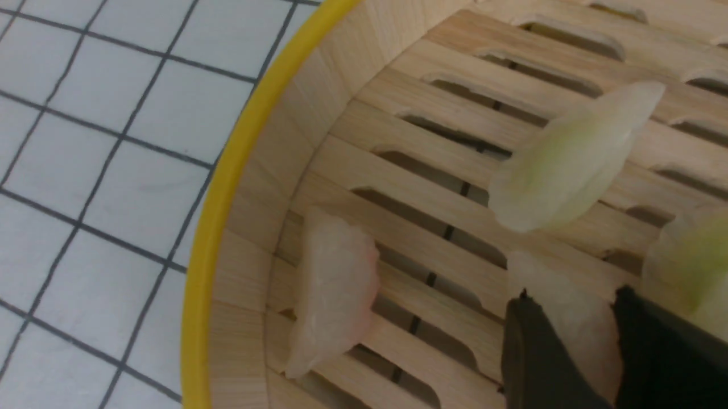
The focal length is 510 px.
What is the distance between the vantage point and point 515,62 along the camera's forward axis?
6.13 inches

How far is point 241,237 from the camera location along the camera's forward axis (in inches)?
5.23

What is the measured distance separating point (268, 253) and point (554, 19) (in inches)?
4.36

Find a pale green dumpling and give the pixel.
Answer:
(569, 165)

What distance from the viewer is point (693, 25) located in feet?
0.487

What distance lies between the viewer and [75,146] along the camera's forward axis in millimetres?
223

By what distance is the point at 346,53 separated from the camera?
144 mm

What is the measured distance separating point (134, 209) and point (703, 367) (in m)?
0.195

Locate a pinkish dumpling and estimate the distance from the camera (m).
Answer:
(335, 290), 0.138 m

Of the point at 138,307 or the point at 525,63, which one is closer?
the point at 525,63

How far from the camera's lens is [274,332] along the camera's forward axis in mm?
142

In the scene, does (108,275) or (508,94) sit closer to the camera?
(508,94)

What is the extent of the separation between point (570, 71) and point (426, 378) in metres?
0.097

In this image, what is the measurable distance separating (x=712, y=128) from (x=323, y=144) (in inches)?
4.25

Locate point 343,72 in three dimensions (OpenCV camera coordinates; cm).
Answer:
(-0.9, -4.1, 14.8)

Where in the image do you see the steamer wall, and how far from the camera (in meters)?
[222, 199], 0.125 meters

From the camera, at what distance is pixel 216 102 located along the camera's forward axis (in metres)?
0.212

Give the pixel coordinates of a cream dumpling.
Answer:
(574, 318)

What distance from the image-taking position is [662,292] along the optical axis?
127mm

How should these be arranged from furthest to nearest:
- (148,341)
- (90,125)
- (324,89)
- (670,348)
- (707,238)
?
(90,125) → (148,341) → (324,89) → (707,238) → (670,348)

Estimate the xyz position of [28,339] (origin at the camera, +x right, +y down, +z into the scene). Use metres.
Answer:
(-0.135, 0.049, 0.202)
